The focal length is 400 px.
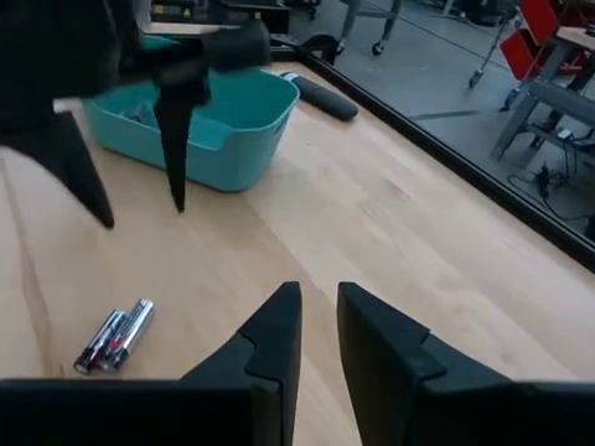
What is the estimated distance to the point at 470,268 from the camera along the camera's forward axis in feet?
1.300

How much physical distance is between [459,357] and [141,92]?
1.597 ft

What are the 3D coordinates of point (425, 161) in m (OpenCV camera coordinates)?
(0.174, -0.083, 0.552)

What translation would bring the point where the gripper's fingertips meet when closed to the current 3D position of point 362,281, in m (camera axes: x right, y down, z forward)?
(0.049, 0.031, 0.237)

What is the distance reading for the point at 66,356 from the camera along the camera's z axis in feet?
0.775

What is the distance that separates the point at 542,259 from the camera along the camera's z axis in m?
0.439

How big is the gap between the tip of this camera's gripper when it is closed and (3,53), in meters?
0.139

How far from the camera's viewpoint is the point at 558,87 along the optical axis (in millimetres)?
2471

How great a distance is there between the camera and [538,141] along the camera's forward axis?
300.3cm

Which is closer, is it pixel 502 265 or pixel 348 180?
pixel 502 265

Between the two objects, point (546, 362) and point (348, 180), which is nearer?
point (546, 362)

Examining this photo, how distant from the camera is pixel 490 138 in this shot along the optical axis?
3022mm

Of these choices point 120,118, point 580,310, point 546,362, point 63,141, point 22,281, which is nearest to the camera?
point 63,141

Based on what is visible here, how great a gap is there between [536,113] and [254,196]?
3.000m

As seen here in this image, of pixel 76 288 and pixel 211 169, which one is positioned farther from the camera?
pixel 211 169

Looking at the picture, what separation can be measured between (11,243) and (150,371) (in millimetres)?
151

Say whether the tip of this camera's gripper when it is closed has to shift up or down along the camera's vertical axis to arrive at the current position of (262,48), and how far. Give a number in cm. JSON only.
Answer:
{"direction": "up", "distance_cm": 10.6}

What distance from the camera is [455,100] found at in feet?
11.376

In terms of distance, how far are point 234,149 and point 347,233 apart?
13.4cm

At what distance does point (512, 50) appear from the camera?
3551 millimetres

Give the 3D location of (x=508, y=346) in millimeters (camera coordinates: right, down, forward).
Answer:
(172, 101, 330)

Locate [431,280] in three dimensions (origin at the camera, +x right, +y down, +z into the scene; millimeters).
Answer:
(122, 53, 370)

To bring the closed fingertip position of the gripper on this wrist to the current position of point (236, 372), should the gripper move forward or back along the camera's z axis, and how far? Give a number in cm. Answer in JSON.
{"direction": "back", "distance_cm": 5.0}

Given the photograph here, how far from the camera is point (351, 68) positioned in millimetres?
3524

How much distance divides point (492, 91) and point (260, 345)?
450.3cm

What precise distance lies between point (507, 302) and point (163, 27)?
2.318 ft

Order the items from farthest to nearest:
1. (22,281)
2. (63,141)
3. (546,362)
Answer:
1. (546,362)
2. (22,281)
3. (63,141)
